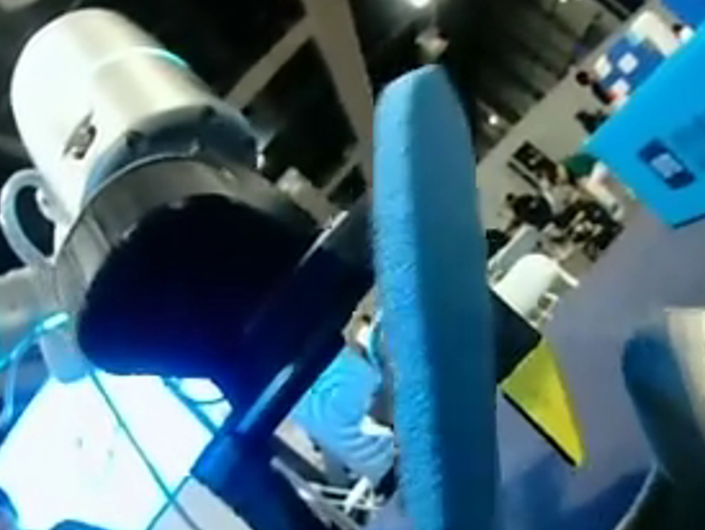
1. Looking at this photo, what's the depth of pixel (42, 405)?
Approximately 173.6 cm.
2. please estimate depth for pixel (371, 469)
314.1 cm or so.
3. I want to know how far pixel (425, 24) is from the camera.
About 733.6 cm from the camera.
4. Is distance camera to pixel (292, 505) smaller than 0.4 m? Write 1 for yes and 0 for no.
1
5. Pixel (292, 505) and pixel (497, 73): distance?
About 786.8 cm apart.
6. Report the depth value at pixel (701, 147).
Somewhere near 40.4 cm.
